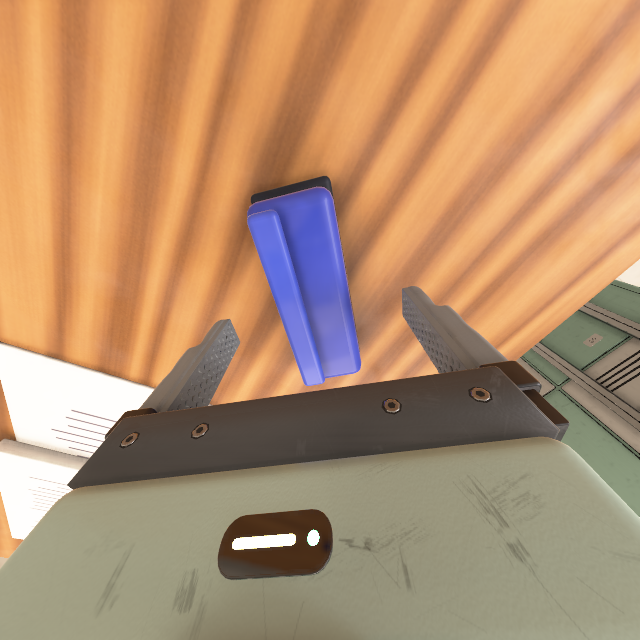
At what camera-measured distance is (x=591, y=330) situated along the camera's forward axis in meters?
0.578

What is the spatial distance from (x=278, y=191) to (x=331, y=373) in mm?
137

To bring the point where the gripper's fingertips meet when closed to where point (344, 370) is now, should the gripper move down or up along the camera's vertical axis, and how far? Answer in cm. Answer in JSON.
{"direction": "down", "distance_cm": 4.3}

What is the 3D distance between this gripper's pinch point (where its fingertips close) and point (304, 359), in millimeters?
37

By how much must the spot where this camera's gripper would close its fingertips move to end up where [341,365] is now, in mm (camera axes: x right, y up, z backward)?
(20, -38, -32)

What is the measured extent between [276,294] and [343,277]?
4.4 cm

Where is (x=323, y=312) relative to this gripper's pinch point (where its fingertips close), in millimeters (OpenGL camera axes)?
(5, 3, -8)

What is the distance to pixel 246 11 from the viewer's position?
12.0 centimetres

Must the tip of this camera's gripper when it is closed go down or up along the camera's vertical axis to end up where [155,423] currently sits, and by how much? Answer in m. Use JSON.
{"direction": "down", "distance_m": 0.032}

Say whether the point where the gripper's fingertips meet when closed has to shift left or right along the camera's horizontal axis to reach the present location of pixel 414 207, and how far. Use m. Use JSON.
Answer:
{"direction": "right", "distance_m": 0.070}

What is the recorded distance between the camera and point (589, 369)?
55.2 cm

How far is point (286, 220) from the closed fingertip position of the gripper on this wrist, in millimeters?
60

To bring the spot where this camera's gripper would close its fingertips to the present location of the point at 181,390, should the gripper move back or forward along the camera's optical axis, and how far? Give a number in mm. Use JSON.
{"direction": "back", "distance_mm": 53}

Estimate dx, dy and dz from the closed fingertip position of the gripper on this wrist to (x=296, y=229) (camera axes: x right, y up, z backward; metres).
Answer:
(-0.011, 0.050, 0.019)

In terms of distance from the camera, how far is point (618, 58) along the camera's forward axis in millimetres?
129

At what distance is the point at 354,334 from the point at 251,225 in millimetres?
101

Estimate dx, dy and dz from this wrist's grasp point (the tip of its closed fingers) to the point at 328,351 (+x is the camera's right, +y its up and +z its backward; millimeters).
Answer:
(9, -26, -25)

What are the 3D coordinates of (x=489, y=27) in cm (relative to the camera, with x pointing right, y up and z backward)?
(9.0, 15.5, -12.3)

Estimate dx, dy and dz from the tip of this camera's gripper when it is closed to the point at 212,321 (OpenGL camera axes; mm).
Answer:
(-96, -3, -60)

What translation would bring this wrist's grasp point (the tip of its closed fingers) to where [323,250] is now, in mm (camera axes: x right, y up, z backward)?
(5, 40, 13)
